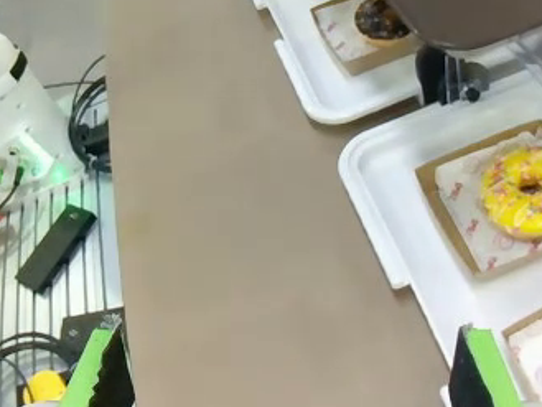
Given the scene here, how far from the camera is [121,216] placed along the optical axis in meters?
0.686

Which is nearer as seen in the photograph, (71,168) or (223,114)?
(223,114)

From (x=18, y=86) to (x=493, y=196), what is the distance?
0.747 m

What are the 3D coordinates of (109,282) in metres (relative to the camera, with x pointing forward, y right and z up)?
(0.821, -0.227, -0.113)

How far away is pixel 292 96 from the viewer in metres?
0.718

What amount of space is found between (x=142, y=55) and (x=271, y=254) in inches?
17.52

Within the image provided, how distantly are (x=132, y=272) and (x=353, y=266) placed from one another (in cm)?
23.8

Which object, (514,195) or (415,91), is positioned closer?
(514,195)

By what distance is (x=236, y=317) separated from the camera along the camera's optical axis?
558 mm

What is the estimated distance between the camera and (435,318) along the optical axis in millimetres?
487

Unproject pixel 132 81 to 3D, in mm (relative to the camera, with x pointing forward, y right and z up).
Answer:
(843, -202, 176)

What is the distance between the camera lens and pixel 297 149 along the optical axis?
2.173 ft

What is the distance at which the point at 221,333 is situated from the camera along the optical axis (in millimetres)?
551

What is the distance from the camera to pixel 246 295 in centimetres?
56.9

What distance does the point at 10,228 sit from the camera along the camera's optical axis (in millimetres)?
952

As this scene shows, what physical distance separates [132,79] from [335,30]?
307 mm

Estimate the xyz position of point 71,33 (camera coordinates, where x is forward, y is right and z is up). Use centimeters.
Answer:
(266.0, -95.0, 80.0)

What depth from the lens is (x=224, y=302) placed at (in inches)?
22.51

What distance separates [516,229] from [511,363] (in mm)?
118

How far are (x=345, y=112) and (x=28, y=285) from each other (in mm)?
540

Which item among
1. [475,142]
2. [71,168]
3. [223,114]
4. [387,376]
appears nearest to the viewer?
[387,376]

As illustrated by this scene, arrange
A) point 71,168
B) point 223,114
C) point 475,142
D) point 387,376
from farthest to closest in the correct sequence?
1. point 71,168
2. point 223,114
3. point 475,142
4. point 387,376

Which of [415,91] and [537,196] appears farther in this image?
[415,91]
